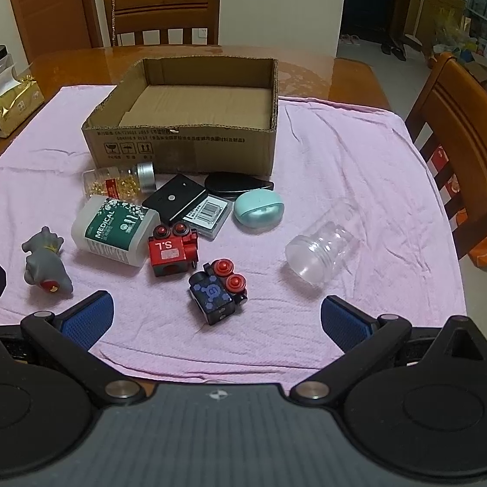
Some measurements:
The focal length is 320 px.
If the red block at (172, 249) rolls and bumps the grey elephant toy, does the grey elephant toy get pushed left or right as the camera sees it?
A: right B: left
B: left
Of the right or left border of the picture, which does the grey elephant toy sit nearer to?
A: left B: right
A: left
